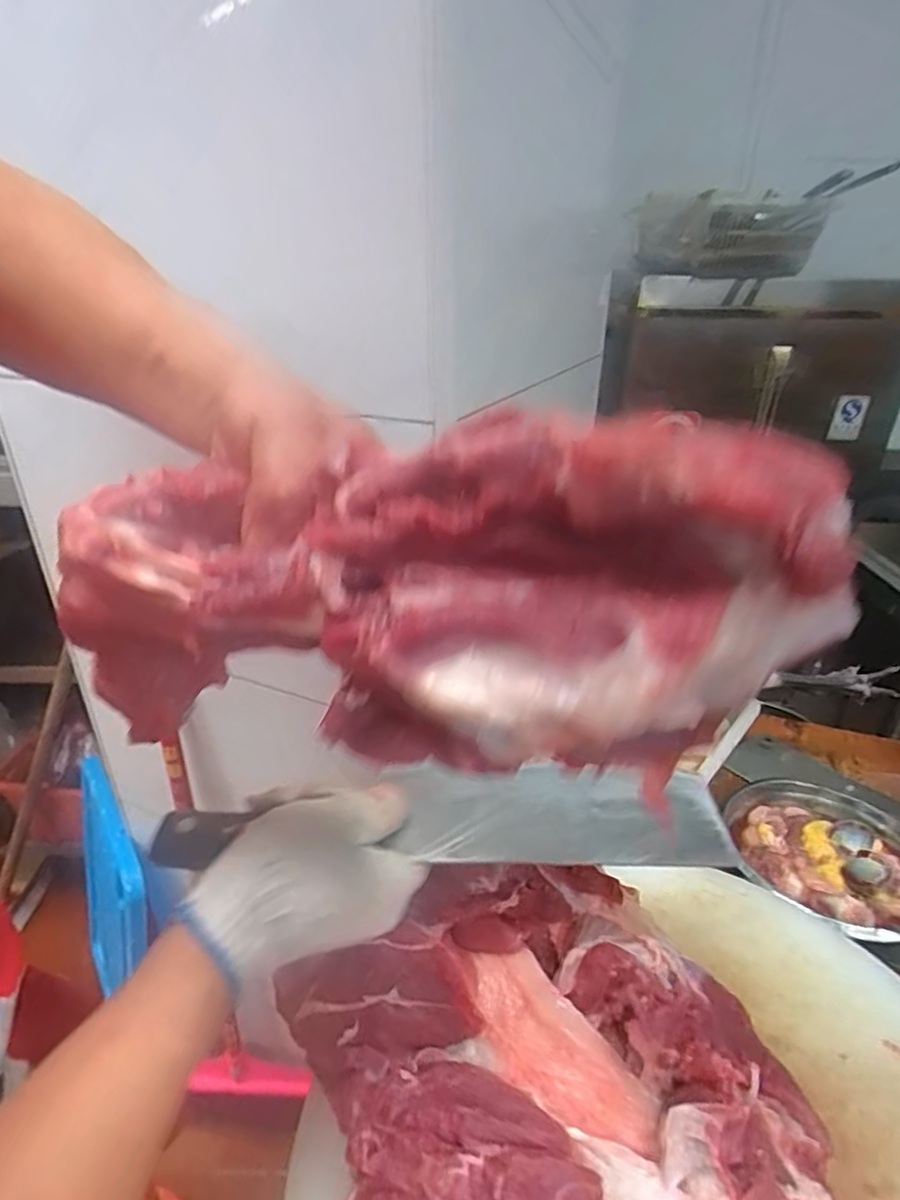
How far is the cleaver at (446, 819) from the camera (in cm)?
36.6
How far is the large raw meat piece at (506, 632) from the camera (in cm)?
23.4
